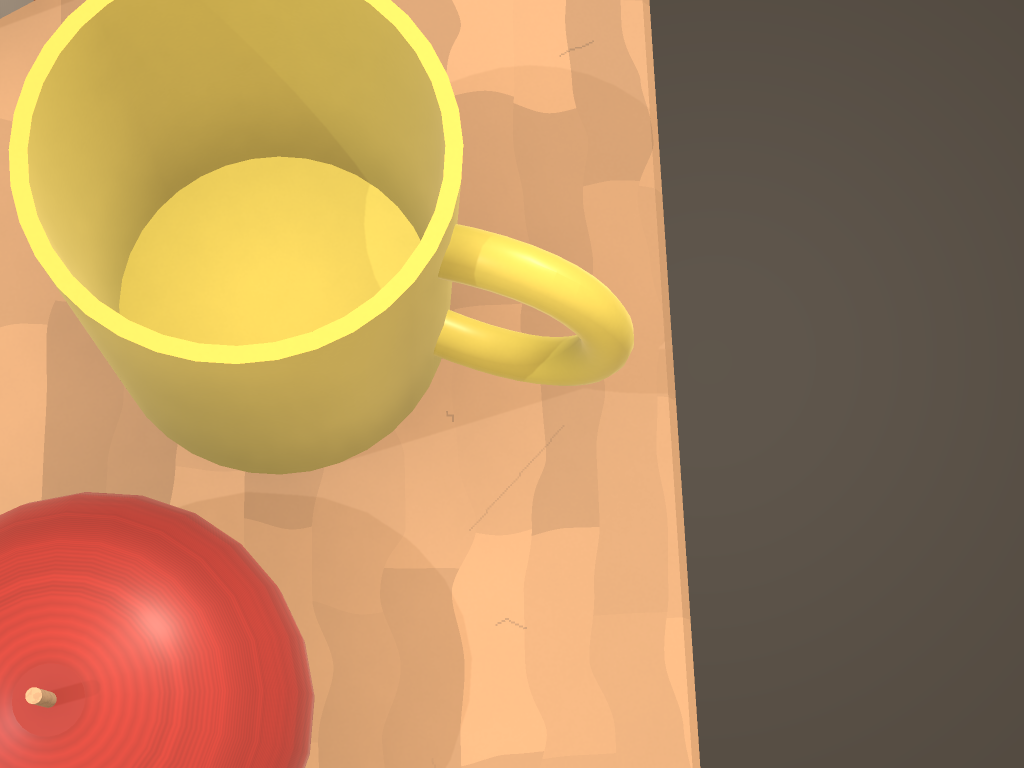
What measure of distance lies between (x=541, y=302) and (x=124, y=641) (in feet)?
0.292

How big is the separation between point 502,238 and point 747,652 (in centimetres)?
79.3

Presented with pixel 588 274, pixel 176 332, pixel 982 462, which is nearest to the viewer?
pixel 588 274

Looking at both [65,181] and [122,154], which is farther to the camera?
[122,154]

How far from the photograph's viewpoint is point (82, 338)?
1.105ft

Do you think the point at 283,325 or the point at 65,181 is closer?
the point at 65,181

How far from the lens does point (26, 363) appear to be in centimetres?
33.5

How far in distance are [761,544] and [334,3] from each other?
31.87 inches

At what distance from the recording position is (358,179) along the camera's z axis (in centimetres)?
34.6

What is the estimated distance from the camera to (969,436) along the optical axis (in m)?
1.067

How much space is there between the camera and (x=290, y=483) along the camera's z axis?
1.088 ft

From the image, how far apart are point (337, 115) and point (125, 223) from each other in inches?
1.99

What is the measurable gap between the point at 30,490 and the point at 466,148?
0.397 ft

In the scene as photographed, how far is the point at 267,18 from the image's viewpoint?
28.4 cm

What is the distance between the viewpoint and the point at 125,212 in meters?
0.324

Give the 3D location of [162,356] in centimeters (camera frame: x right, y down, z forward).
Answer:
(-5.6, -0.4, 24.9)

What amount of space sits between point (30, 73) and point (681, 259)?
85.3 centimetres

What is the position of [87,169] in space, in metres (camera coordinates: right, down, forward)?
(-0.080, -0.040, 0.293)

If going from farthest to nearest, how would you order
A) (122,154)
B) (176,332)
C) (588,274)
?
(176,332), (122,154), (588,274)

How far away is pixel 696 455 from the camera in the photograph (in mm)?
1051

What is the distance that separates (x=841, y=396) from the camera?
1.068 metres

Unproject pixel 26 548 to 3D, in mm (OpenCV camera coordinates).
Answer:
(-81, 27, 260)
